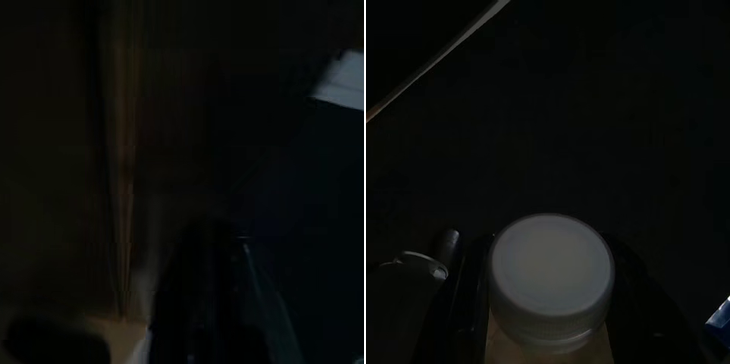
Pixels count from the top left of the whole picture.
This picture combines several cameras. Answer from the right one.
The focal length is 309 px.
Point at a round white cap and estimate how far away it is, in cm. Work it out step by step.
Location: (551, 266)
Opposite edges: (489, 283), (613, 283)
Apparent span = 613 - 489 = 124 px
True span ~ 3.1 cm
Depth = focal length * true span / apparent span = 309 * 3.1 / 124 = 7.7 cm
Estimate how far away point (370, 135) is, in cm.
55.3
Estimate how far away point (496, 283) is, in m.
0.076
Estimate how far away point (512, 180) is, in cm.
57.0
